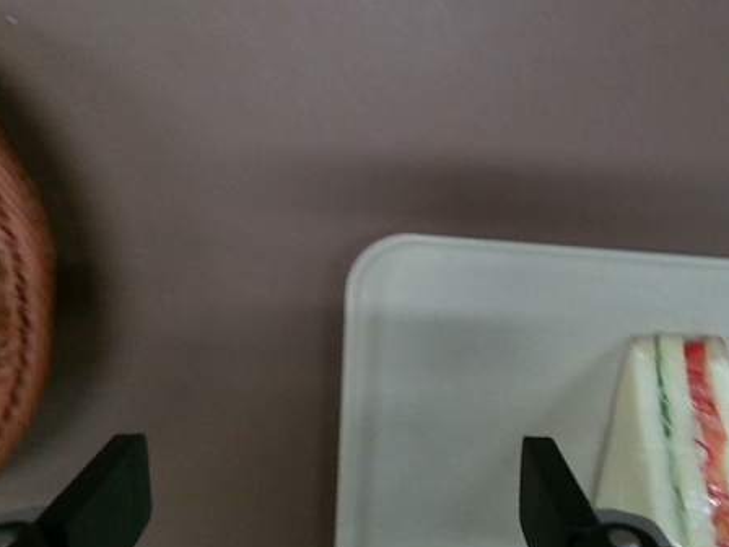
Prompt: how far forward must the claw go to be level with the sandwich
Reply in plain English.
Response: The along-axis distance from the fingertips to the sandwich works out to 5.3 in.

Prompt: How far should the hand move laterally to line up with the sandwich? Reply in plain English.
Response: Relative to the jaws, the side-to-side position of the sandwich is 6.2 in to the right.

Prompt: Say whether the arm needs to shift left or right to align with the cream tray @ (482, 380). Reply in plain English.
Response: In this image, the cream tray sits on the gripper's right.

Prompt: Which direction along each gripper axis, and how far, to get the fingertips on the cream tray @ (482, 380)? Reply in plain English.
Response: The hand-frame displacement from the fingertips to the cream tray @ (482, 380) is 2.6 in to the right, 2.2 in down and 7.2 in forward.

